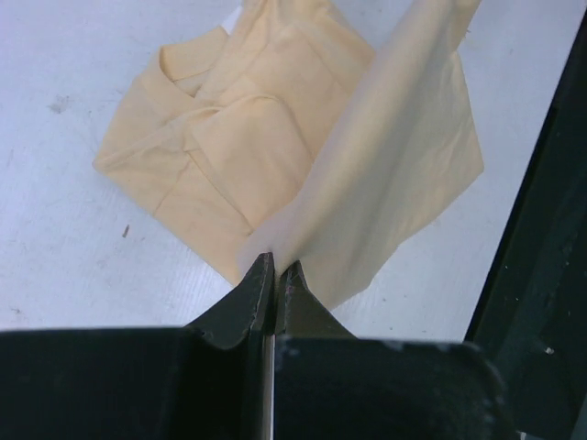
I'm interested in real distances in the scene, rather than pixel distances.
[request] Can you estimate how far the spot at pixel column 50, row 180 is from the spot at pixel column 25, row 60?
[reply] ~11.1 cm.
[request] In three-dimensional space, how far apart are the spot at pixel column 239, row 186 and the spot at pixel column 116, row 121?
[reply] ~12.9 cm.
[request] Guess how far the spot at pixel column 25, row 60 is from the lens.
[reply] ~32.4 cm.
